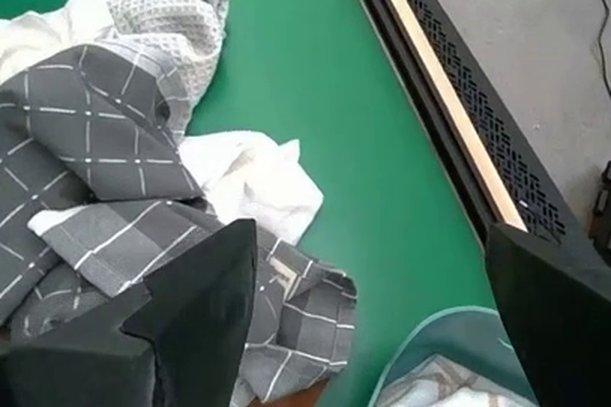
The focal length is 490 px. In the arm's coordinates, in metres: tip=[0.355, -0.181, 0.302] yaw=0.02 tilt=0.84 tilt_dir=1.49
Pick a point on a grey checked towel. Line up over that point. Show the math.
Grey checked towel: pixel (53, 191)
Going straight down, the gripper lands at: (305, 351)
Offset right in the picture ~ -0.172 m
Offset up in the picture ~ 0.089 m
Picture right, in the arm's axes = (cos(yaw), sin(yaw)) = (cos(0.02), sin(0.02)) = (1.000, 0.020)
Picture up, in the arm's axes = (-sin(yaw), cos(yaw)) = (-0.020, 1.000)
Move = offset right * picture right + offset up * picture up = -0.172 * (1.000, 0.020) + 0.089 * (-0.020, 1.000) = (-0.174, 0.086) m
New position = tip + move = (0.355, -0.181) + (-0.174, 0.086) = (0.181, -0.095) m
Distance to move = sqrt((-0.174)**2 + 0.086**2) = 0.194 m
Lined up before moving (within 0.02 m)? 0.194 >= 0.02, so no
